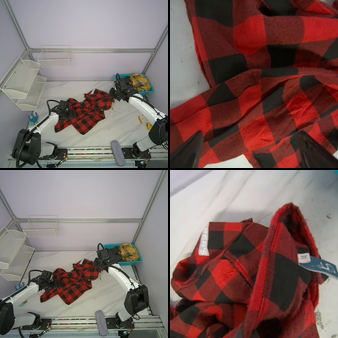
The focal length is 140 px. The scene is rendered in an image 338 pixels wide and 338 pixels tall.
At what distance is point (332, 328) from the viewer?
0.780ft

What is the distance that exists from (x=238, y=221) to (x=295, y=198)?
13.0 centimetres

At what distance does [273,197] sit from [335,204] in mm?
118

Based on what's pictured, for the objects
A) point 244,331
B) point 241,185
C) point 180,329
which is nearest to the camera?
point 244,331

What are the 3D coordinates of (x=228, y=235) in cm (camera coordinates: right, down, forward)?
(-5.3, -3.5, 28.9)

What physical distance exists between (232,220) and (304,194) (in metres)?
0.16

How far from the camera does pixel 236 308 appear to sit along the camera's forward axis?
0.881 feet

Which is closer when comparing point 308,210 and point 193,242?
point 308,210

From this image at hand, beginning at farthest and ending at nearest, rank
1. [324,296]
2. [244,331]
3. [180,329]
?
[180,329]
[324,296]
[244,331]

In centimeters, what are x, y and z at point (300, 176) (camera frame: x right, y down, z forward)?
(9.5, -14.8, 29.6)

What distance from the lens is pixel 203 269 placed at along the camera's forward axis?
10.75 inches

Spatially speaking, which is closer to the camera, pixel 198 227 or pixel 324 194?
pixel 324 194

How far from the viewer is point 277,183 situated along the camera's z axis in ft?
1.02

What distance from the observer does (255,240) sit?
26.2cm

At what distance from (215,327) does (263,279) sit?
217 millimetres

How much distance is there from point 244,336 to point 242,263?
16.8 cm

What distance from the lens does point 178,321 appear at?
10.85 inches

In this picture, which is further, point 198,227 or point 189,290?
point 198,227

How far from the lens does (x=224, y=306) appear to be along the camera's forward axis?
0.27 m

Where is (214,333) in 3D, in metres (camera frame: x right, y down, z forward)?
(-0.070, 0.133, 0.240)

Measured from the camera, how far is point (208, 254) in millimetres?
307

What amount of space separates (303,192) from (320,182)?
0.03 meters

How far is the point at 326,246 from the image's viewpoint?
0.26 metres
